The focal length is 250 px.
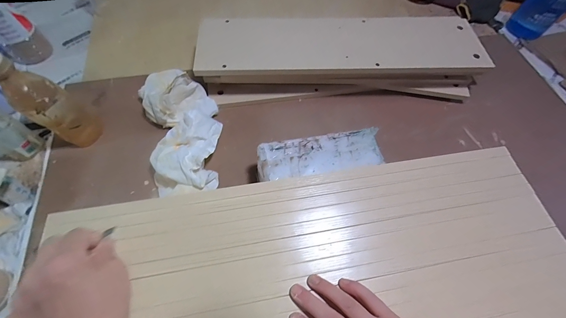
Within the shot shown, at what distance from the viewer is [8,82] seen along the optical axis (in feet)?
1.286

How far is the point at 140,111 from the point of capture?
575 mm

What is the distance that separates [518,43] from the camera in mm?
838

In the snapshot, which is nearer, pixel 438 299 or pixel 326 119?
pixel 438 299

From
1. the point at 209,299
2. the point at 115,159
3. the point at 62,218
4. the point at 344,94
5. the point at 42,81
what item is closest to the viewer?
the point at 209,299

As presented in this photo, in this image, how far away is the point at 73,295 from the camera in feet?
0.712

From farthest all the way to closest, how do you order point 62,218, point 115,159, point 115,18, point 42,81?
point 115,18
point 115,159
point 42,81
point 62,218

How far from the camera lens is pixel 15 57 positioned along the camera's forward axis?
0.645 m

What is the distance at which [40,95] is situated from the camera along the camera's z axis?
42.0cm

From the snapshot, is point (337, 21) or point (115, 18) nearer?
point (337, 21)

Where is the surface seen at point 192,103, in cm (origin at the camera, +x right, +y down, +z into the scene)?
(-19.9, -12.2, 55.8)

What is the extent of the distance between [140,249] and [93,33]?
70.8cm

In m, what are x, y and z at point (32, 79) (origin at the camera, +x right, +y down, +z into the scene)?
(-0.405, -0.129, 0.411)

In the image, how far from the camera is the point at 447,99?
64.3cm

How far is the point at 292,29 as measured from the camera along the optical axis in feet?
1.832

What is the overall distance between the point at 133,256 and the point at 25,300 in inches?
3.41

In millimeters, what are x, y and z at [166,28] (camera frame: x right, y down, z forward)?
(-327, -368, 715)

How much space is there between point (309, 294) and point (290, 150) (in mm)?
233

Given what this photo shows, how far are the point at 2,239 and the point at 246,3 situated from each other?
0.872 meters

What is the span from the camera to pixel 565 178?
0.613m

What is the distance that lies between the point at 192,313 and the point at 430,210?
0.313m

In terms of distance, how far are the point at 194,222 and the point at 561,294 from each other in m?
0.439

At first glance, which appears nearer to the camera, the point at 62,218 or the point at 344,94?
the point at 62,218
